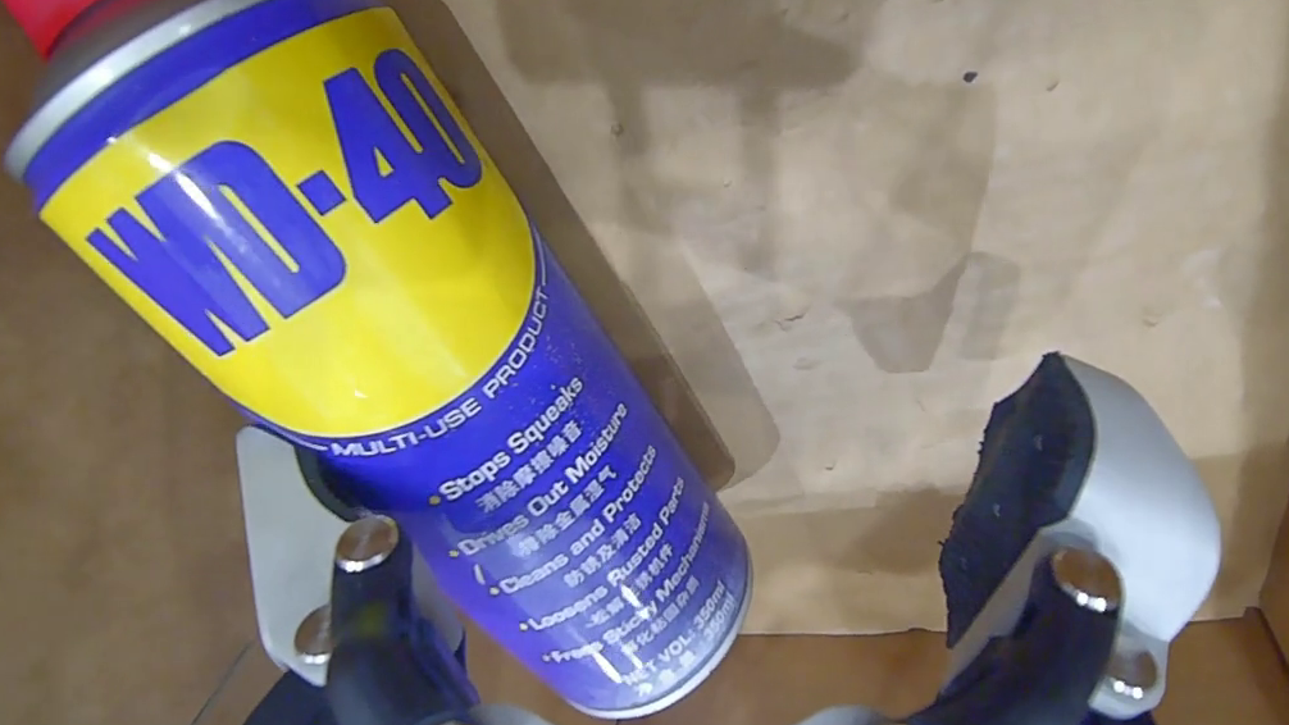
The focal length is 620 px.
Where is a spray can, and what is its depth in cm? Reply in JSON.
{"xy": [242, 142], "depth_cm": 7.6}
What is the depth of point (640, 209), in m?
0.13
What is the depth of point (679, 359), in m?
0.15
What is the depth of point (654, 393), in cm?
16.2
